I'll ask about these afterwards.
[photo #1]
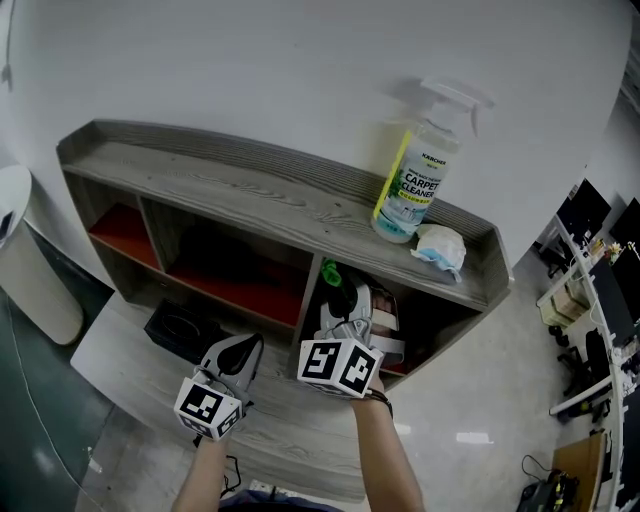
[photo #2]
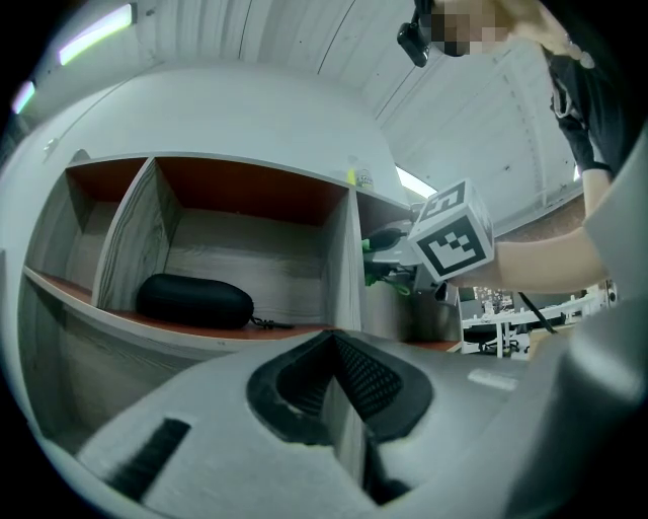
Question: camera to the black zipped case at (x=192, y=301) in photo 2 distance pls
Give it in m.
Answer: The black zipped case at (x=192, y=301) in photo 2 sits about 0.138 metres away.

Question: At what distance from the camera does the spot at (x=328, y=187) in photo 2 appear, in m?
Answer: 0.223 metres.

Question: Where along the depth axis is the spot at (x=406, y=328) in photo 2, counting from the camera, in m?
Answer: I'd say 0.343 metres.

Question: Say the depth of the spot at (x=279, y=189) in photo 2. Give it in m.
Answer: About 0.223 metres from the camera.

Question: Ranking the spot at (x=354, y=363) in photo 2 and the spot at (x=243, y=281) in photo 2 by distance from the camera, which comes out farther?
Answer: My answer is the spot at (x=243, y=281) in photo 2.

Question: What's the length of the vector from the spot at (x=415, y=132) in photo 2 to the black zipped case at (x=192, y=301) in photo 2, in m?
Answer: approx 2.186 metres

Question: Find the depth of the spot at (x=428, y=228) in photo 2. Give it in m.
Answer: The depth is 0.121 metres.

